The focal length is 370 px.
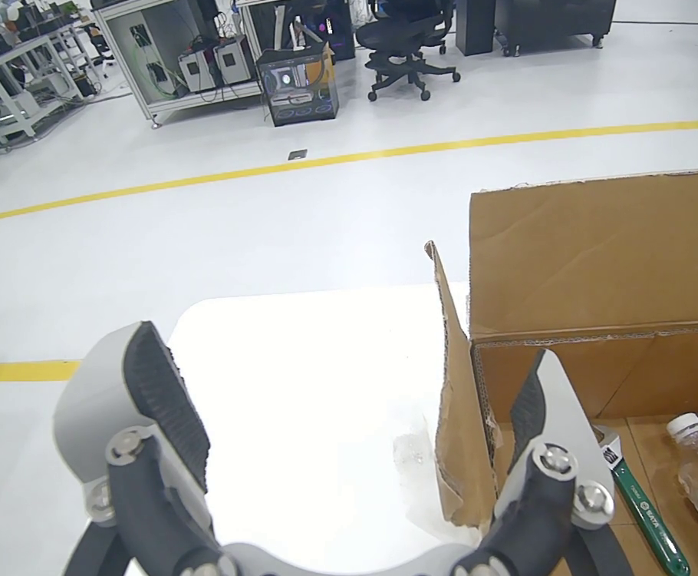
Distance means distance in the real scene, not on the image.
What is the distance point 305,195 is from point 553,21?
2531 mm

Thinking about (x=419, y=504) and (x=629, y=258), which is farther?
(x=419, y=504)

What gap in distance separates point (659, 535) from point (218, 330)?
0.61 meters

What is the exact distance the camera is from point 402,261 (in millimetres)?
1571

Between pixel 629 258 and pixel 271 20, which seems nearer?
pixel 629 258

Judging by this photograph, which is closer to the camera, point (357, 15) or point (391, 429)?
point (391, 429)

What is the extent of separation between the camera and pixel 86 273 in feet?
6.11

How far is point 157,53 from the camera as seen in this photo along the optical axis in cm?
288.9

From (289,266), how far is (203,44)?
2.37 meters

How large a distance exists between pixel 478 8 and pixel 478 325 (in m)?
3.65

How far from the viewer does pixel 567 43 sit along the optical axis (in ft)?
10.47

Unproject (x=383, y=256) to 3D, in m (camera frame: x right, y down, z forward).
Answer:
(0.151, -0.134, 1.609)

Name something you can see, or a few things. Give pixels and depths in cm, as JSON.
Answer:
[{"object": "green-handled wrench", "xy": [644, 522], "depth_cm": 31.2}]

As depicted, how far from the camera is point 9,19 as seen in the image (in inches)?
145.95

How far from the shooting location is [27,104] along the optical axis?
11.712 ft

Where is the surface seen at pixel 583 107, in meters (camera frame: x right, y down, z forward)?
(1.442, -1.113, 2.322)

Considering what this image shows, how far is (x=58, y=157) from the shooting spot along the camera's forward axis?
3.11 meters

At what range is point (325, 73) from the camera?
8.542 feet
